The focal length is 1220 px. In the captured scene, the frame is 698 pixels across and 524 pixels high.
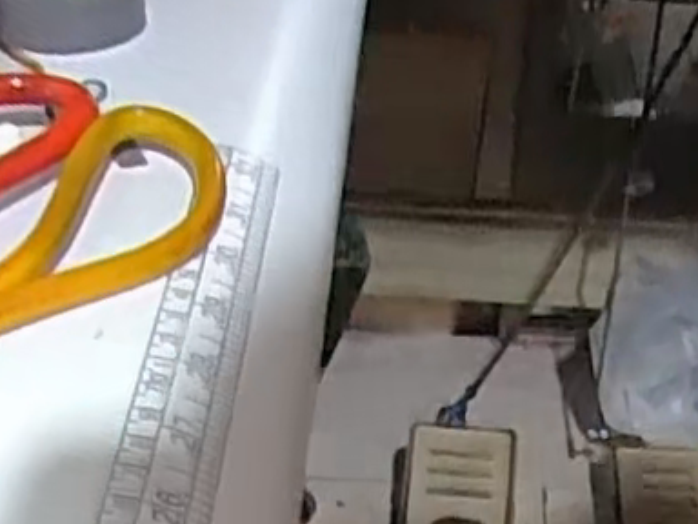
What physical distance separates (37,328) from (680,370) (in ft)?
3.675

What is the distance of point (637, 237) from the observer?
1.330 metres

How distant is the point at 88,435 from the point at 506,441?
39.20 inches

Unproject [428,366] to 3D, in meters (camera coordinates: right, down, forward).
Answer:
(0.098, 0.129, 1.506)

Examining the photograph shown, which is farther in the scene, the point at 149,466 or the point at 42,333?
the point at 42,333

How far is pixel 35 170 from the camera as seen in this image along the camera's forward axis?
1.256 ft

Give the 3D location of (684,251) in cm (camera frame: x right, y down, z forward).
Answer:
(38.0, -1.2, 136.3)

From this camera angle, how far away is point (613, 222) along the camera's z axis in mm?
1396

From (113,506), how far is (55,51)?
0.760ft

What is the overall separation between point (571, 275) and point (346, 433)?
317mm

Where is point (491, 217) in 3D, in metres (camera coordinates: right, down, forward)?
(0.157, -0.049, 1.343)

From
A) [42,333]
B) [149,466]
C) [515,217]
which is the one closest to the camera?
[149,466]

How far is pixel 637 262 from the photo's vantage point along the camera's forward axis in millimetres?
1336

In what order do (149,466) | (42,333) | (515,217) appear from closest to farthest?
(149,466), (42,333), (515,217)

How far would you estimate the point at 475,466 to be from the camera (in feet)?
4.062

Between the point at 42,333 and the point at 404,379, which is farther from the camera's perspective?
the point at 404,379

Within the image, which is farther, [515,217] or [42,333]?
[515,217]

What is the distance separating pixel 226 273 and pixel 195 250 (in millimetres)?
11

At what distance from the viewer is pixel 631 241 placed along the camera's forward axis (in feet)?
4.358

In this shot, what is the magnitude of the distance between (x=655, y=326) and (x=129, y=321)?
1088mm

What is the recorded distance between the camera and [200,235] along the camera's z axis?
35.9 centimetres

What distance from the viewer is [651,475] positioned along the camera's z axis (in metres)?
1.253

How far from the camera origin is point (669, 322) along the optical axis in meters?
1.320
